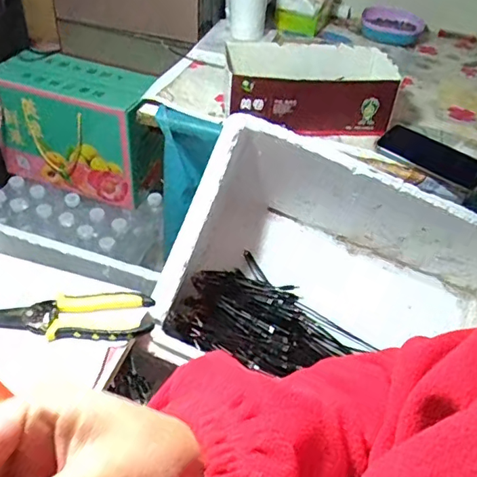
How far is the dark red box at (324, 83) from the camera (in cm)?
83.4
